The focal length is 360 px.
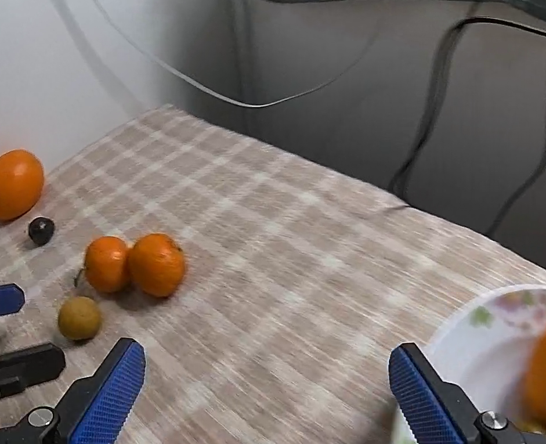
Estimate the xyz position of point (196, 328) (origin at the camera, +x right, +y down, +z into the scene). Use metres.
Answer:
(-0.045, 0.062, 0.198)

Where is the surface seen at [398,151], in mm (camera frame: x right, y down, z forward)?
(147, -84, 395)

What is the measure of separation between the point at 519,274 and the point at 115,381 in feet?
0.816

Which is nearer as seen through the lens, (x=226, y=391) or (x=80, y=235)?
(x=226, y=391)

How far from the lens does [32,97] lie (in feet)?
0.961

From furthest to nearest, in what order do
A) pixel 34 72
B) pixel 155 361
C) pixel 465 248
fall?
pixel 34 72 → pixel 465 248 → pixel 155 361

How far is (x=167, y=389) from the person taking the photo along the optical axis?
170mm

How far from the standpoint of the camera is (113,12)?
0.320m

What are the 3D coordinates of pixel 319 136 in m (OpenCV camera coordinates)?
(0.063, -0.115, 0.466)

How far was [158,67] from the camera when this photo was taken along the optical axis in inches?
15.90

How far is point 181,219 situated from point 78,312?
108 millimetres

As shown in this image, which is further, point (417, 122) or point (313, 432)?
point (417, 122)

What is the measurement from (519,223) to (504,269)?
0.161 m

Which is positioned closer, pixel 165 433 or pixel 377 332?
pixel 165 433

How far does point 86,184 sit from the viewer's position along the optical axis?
31.5 centimetres

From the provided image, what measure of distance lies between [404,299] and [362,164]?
0.271m

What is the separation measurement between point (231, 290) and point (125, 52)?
317mm

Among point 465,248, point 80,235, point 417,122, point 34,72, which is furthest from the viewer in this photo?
point 417,122

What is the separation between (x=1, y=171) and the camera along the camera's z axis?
264 mm

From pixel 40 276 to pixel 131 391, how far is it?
192mm

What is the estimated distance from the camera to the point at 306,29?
38.4 centimetres

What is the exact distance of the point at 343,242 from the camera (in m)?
0.238

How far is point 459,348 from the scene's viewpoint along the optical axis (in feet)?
0.485
